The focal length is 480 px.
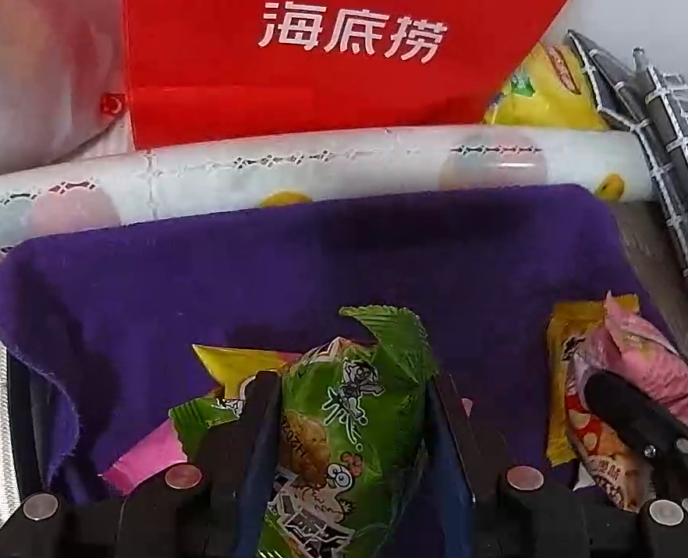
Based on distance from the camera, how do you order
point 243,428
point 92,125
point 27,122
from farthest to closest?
point 92,125
point 27,122
point 243,428

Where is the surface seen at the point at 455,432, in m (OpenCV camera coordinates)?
(0.022, 0.030, 0.090)

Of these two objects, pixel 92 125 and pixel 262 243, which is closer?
pixel 262 243

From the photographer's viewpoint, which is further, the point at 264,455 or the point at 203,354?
the point at 203,354

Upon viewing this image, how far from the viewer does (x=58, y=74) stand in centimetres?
20.1

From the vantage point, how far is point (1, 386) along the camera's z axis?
17.7 centimetres

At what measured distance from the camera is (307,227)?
0.753 ft

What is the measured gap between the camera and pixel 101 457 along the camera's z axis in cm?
17.2

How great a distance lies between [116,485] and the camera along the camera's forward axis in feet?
0.544

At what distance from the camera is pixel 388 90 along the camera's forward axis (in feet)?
0.840

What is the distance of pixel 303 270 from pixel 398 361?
12.8cm

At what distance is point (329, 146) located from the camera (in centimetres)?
22.9

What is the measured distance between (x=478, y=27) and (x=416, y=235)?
12.0cm

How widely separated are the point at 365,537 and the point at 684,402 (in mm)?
130

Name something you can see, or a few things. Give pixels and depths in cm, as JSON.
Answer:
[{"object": "green pack", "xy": [345, 460], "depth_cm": 10.2}, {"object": "purple cloth", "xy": [314, 257], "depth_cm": 23.8}]

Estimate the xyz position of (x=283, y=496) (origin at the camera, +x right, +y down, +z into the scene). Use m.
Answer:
(-0.015, 0.052, 0.107)

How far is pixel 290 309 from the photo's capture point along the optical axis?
0.228 m

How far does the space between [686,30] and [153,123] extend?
0.563 m
